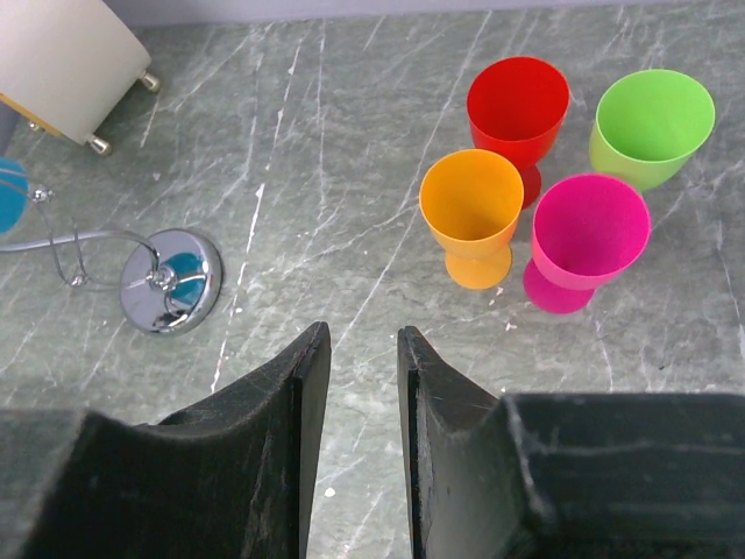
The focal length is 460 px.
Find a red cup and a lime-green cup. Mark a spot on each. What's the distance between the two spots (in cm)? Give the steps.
Red cup: at (518, 98), depth ≈ 42.8 cm
Lime-green cup: at (655, 115), depth ≈ 39.5 cm
Gap across the image ≈ 11.4 cm
Depth gap = 42.8 − 39.5 = 3.3 cm
Distance = √(gap across the image² + depth gap²) = √(11.4² + 3.3²) = 11.9 cm
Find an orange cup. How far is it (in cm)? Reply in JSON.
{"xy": [472, 192], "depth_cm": 42.5}
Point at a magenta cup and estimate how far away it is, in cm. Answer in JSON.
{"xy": [590, 220], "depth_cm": 39.5}
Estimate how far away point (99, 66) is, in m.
0.601
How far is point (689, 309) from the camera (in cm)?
46.0
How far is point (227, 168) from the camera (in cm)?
64.4
